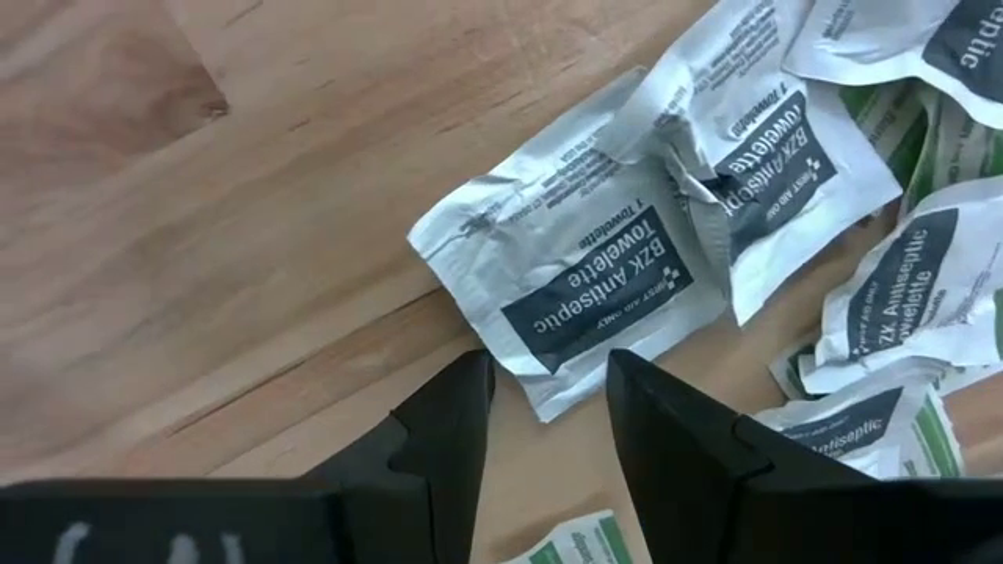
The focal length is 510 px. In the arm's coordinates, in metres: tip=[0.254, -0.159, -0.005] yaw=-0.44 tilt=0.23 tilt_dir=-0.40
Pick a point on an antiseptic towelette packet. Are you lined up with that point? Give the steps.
Antiseptic towelette packet: at (572, 274)
Going straight down, the gripper lands at: (551, 374)
Offset right in the picture ≈ 0.001 m
Offset up in the picture ≈ 0.025 m
Picture right, in the arm's axes = (cos(yaw), sin(yaw)) = (cos(-0.44), sin(-0.44)) = (0.905, -0.426)
Picture up, in the arm's axes = (-sin(yaw), cos(yaw)) = (0.426, 0.905)
Move = offset right * picture right + offset up * picture up = 0.001 * (0.905, -0.426) + 0.025 * (0.426, 0.905) = (0.012, 0.022) m
Goal = tip + move = (0.254, -0.159) + (0.012, 0.022) = (0.266, -0.137) m
Length of the move = sqrt(0.012^2 + 0.022^2) = 0.025 m
Lined up (within 0.02 m)? 0.025 >= 0.02, so no
